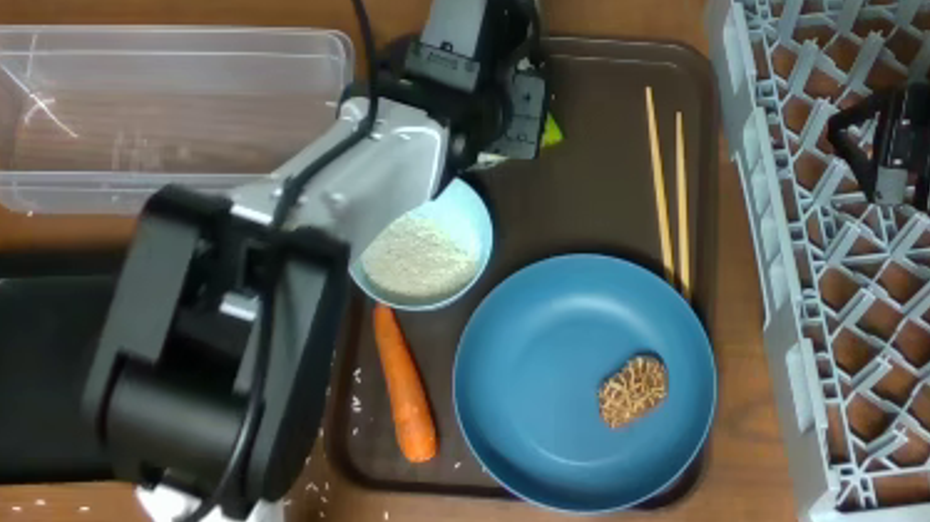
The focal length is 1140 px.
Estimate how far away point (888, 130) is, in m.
0.596
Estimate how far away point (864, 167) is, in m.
0.627
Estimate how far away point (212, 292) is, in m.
0.538
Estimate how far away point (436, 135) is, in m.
0.659
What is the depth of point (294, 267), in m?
0.494
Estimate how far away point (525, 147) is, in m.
0.863
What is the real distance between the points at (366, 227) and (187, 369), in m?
0.130
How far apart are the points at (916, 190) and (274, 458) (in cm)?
34.8
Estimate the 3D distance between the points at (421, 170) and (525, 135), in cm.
21.5
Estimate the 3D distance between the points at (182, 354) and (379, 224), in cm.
14.4
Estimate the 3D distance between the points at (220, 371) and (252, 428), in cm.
3.2
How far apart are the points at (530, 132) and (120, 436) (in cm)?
42.9
